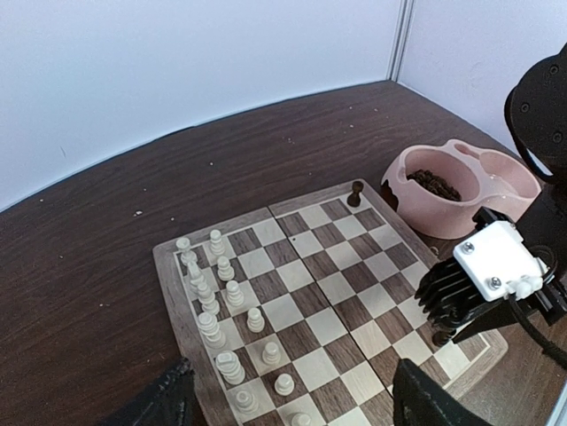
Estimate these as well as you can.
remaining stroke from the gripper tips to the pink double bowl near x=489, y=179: 31.6 cm.
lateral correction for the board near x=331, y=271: Right.
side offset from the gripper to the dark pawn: Right 7.2 cm.
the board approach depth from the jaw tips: 18.9 cm.
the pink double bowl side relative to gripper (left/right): Right.
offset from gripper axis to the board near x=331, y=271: Right 3.8 cm and down 8.2 cm.
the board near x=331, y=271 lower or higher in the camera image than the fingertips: Higher.
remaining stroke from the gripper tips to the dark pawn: 27.7 cm.
